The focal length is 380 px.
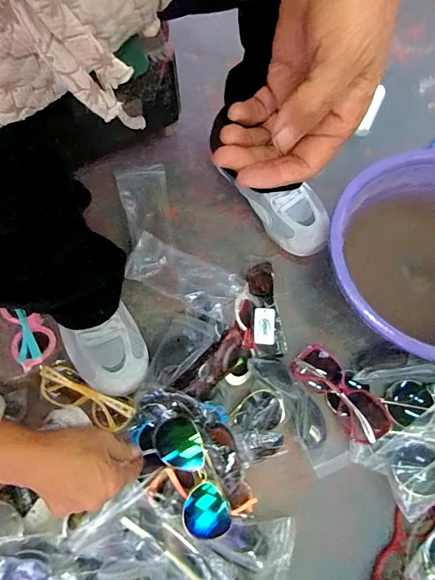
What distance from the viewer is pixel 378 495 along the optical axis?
0.499 meters

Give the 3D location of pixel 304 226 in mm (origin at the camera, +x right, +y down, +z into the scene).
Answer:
(129, -94, 568)

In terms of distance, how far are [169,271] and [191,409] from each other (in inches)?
7.89

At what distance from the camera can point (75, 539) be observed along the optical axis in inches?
15.93

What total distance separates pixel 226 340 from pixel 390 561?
336 millimetres

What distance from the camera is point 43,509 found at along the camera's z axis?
0.461 meters

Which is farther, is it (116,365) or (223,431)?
(116,365)

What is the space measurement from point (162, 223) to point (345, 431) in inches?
15.93

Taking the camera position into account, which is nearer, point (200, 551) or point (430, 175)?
point (200, 551)

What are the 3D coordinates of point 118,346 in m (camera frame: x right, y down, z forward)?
(-0.132, 0.076, 0.514)

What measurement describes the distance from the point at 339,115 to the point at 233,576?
49.1 cm

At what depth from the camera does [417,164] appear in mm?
556

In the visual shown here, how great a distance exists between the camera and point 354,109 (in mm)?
203

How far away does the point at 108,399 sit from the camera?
495mm

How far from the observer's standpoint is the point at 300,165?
0.219m

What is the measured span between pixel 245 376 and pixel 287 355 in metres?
0.068

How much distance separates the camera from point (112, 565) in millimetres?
407

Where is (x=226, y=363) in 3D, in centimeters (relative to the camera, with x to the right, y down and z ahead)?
(1.2, 10.0, 52.0)

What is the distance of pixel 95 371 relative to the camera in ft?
1.653

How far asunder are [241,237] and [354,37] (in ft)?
1.455

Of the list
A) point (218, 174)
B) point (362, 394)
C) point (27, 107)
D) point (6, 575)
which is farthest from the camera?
point (218, 174)

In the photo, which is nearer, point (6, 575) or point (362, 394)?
point (6, 575)

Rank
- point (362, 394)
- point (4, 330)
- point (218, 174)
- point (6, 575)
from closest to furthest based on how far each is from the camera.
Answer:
point (6, 575) < point (362, 394) < point (4, 330) < point (218, 174)
